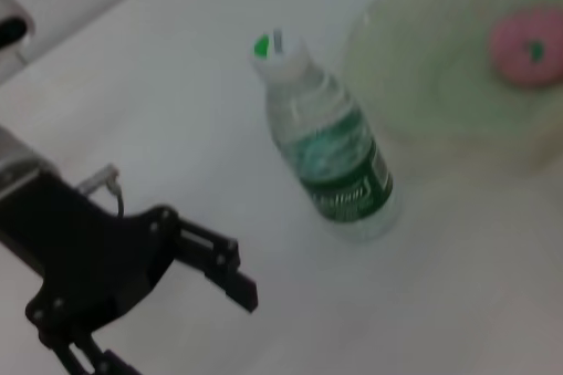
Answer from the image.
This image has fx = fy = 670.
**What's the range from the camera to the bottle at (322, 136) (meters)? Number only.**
0.399

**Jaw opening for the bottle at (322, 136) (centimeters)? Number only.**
5.7

